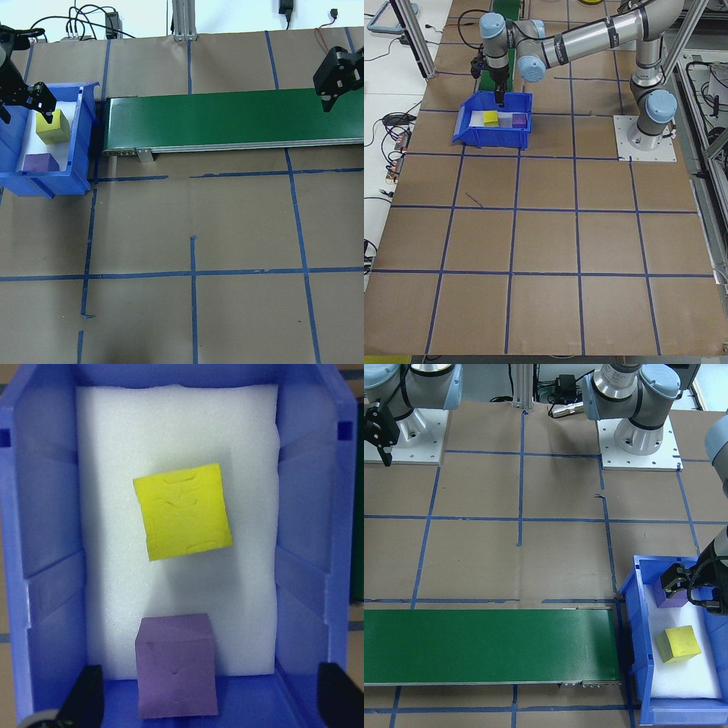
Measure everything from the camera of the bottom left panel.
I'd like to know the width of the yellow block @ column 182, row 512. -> Somewhere near 0.057 m.
